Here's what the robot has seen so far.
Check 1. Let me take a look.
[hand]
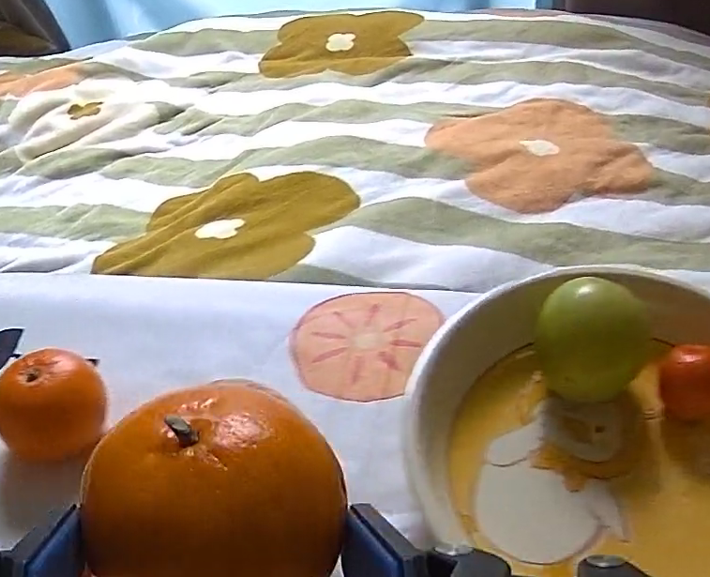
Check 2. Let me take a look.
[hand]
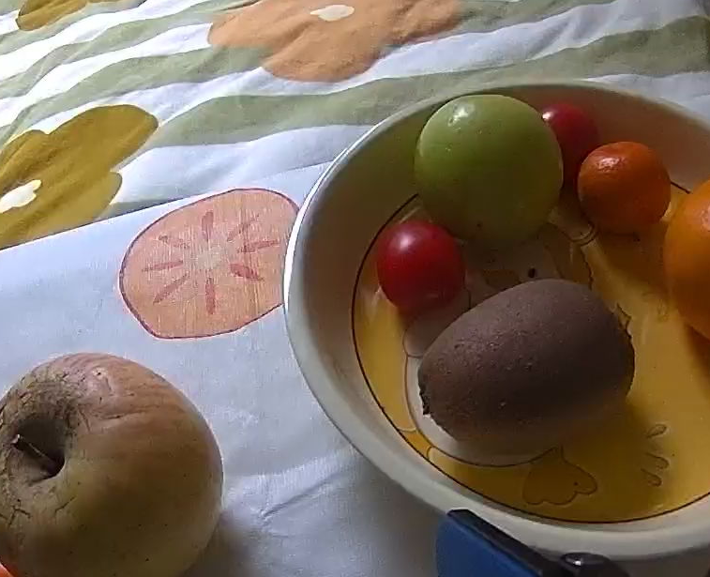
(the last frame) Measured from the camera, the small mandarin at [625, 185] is 10 inches away.
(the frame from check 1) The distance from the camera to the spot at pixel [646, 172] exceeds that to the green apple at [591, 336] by 20 inches.
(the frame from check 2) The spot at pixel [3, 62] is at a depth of 35 inches.
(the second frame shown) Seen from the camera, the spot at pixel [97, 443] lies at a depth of 6 inches.
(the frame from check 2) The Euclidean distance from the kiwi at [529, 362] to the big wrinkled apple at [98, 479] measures 5 inches.
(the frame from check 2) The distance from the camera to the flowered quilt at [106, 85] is 29 inches.
